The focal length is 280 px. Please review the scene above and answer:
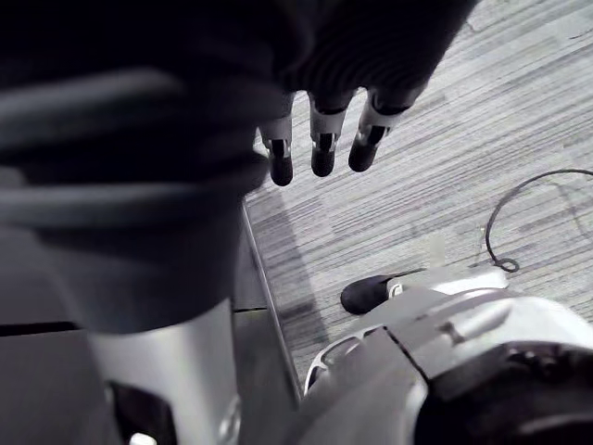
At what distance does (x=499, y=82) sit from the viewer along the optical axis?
0.573 meters

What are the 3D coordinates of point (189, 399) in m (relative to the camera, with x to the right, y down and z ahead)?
(-0.024, 0.040, 0.067)

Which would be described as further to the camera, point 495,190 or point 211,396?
point 495,190

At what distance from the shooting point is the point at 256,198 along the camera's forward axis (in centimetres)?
68.6

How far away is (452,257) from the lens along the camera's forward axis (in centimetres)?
54.7

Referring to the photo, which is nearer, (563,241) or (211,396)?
(211,396)

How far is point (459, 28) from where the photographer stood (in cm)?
6.9

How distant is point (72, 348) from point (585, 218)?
73.8 centimetres

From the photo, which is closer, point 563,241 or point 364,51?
point 364,51

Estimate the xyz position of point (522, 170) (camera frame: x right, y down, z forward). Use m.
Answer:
(0.451, -0.120, 0.537)

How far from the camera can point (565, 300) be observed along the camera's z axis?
1.599ft

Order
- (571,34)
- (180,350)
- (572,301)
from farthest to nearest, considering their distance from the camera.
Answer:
(571,34) → (572,301) → (180,350)

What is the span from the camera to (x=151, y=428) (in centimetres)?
6.6

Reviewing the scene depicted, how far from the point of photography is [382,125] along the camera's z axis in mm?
145

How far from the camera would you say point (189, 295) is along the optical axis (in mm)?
62

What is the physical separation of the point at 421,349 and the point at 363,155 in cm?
12.2

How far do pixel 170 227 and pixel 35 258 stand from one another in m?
0.118

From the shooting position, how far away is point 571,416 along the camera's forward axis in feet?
0.225

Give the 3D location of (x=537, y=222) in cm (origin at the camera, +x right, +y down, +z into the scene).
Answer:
(46.4, -1.8, 51.6)

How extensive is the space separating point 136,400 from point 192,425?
15 mm

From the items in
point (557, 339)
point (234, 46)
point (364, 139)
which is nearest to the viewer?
point (234, 46)

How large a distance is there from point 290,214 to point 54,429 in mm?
568

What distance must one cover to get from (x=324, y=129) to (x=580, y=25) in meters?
0.789
